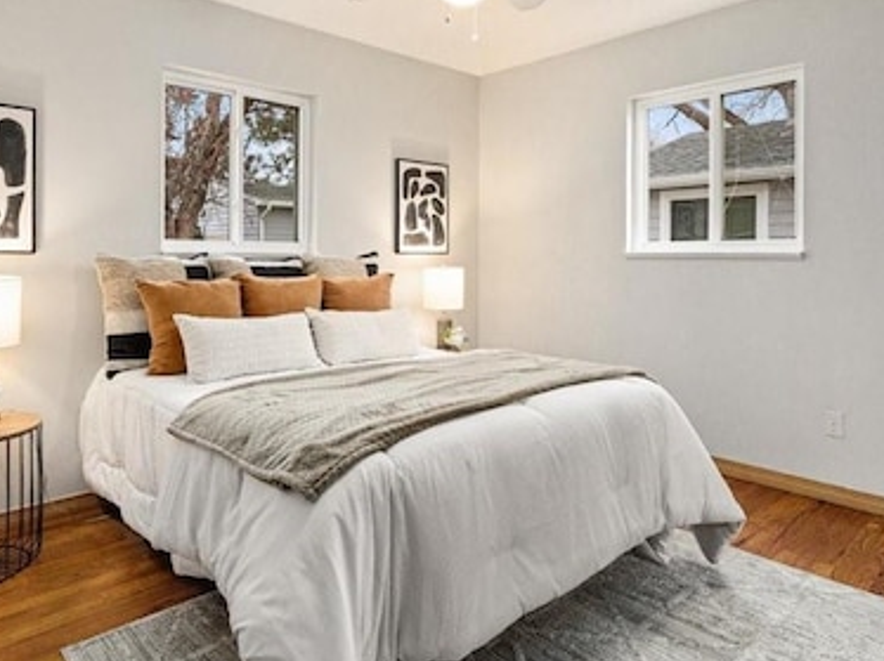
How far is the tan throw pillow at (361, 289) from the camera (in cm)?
346.1
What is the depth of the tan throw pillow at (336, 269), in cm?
371.1
